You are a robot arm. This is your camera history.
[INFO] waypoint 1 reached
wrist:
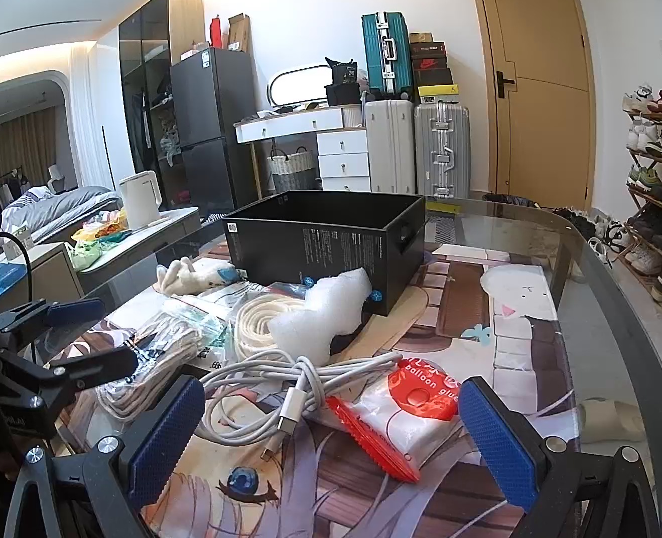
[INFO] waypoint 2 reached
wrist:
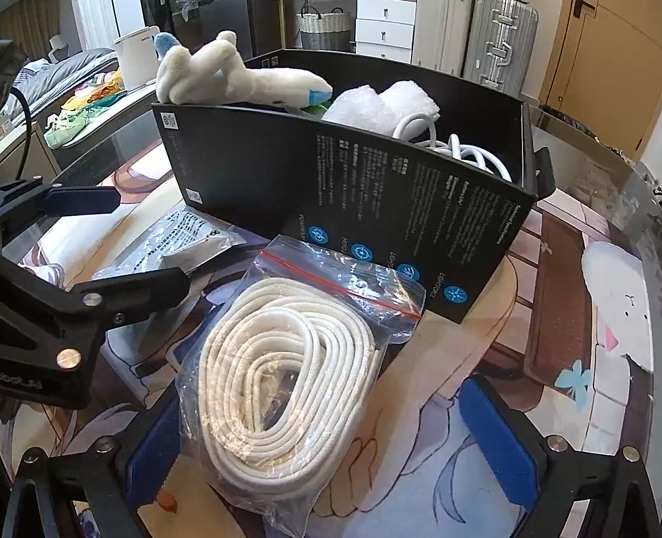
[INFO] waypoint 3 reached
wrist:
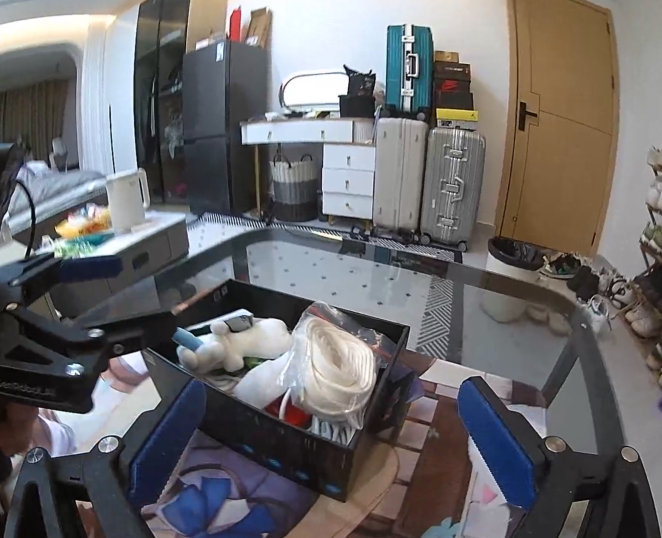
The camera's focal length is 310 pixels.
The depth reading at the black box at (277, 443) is 157 millimeters.
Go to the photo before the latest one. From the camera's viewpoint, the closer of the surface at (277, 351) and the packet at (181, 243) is the surface at (277, 351).
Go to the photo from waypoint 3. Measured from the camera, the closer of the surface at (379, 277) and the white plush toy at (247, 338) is the white plush toy at (247, 338).
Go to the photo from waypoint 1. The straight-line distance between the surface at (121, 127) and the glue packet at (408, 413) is 3549 millimeters.
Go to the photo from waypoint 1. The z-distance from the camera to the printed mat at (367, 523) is 102 millimeters.
